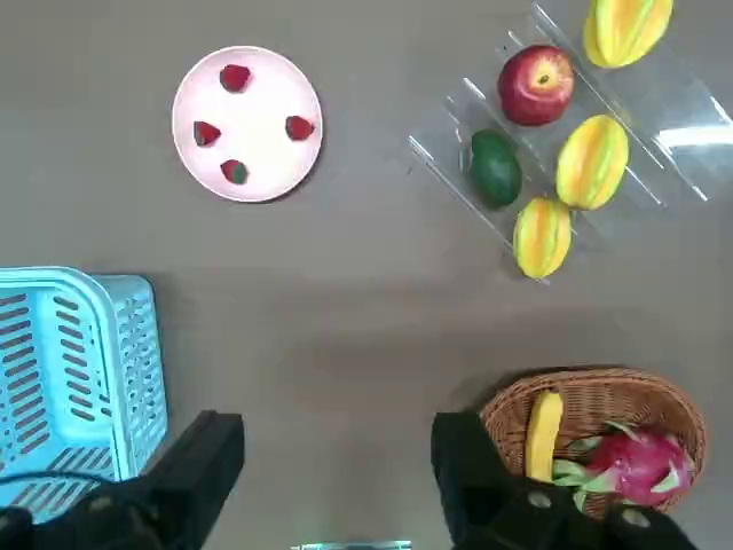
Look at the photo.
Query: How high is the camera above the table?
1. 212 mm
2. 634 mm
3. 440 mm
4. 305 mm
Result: 2
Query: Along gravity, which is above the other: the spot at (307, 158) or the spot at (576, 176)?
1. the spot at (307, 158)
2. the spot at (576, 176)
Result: 2
